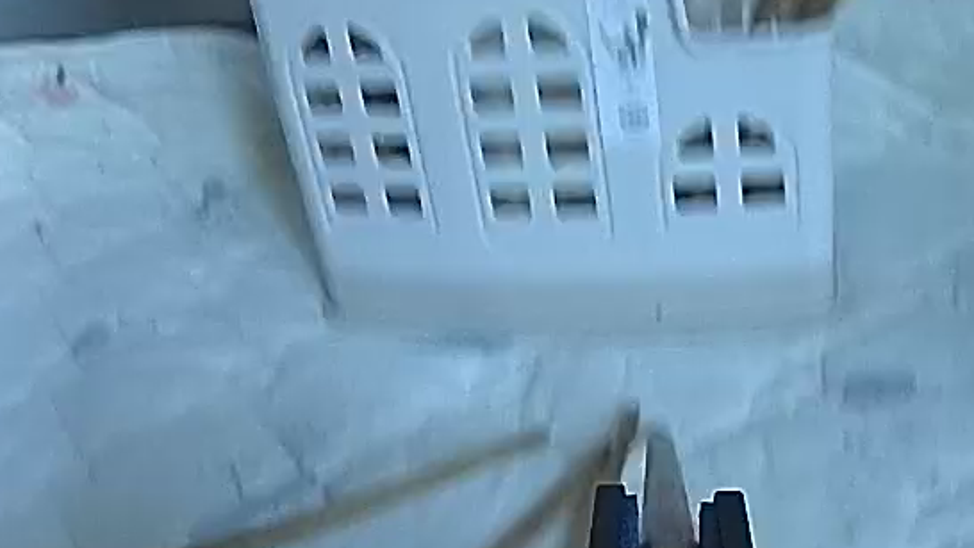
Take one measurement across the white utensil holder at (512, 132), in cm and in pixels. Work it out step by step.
Real size ≈ 18.7 cm
Edges: (287, 136), (830, 122)
Size in pixels = sqrt((830 - 287)^2 + (136 - 122)^2) = 543 px
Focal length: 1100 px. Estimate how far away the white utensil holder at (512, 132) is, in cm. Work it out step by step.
Distance = focal length * real size / size in pixels = 1100 * 18.7 / 543 = 37.9 cm
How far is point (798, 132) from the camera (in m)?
0.347
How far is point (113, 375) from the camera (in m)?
0.384
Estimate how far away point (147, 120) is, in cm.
53.5
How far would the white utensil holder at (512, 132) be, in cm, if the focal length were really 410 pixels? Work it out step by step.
Distance = focal length * real size / size in pixels = 410 * 18.7 / 543 = 14.1 cm
